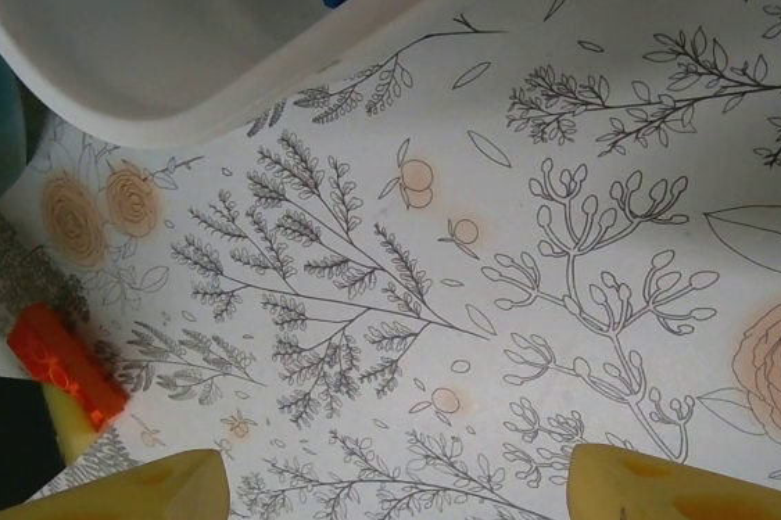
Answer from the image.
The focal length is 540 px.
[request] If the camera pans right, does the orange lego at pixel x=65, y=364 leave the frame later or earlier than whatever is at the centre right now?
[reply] Earlier.
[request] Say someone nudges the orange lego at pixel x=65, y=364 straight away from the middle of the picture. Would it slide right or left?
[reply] Left.
